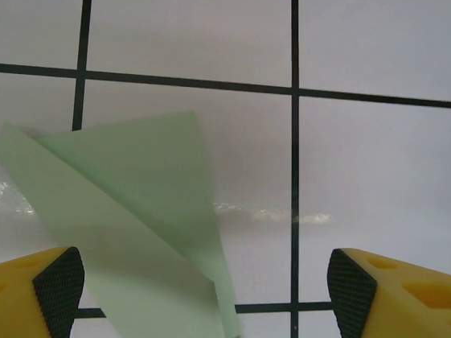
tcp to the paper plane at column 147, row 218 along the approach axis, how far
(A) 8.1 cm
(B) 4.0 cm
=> B
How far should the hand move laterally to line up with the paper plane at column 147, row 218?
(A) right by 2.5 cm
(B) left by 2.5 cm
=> B
